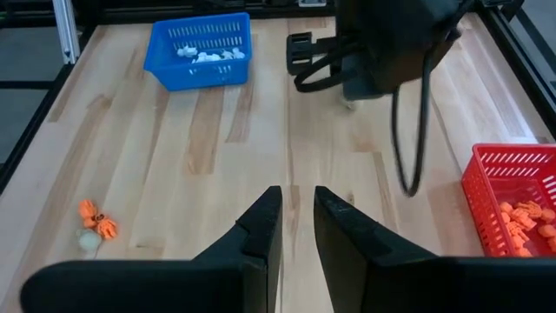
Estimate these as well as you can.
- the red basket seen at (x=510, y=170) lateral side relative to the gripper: Right
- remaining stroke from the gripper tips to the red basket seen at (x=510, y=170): 207mm
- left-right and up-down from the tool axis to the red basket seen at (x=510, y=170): Right by 264mm / down by 78mm
